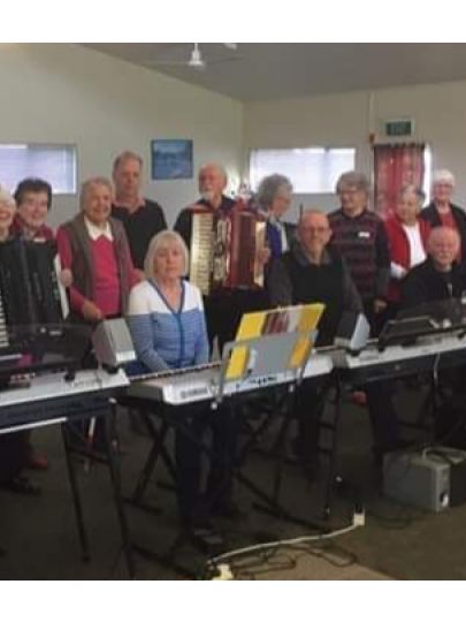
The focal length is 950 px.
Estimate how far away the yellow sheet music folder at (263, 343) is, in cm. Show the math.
Edges: (224, 378), (323, 305)
Physical size ≈ 43.4 cm
Size in the image = √((323 - 224)² + (378 - 305)²) = 123 px
Distance = focal length · physical size / size in the image = 950 · 43.4 / 123 = 335.2 cm
